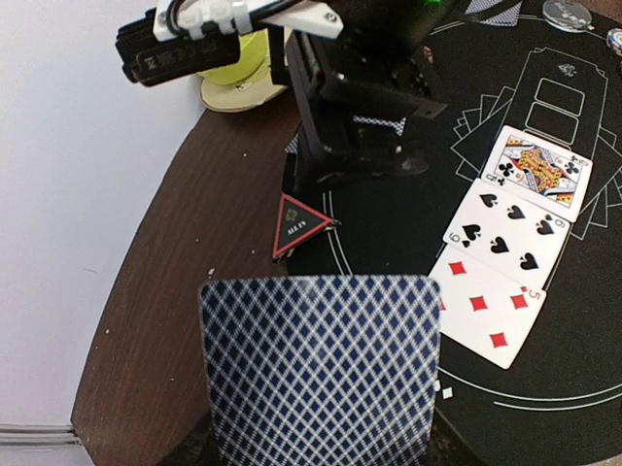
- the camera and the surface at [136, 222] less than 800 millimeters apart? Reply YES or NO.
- YES
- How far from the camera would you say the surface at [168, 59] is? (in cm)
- around 11.2 centimeters
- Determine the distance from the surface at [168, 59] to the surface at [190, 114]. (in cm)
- around 35.7 centimeters
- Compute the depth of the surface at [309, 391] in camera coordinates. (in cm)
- around 6.7 centimeters
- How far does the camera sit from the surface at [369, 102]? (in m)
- around 0.125 meters
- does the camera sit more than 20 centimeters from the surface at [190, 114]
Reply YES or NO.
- YES
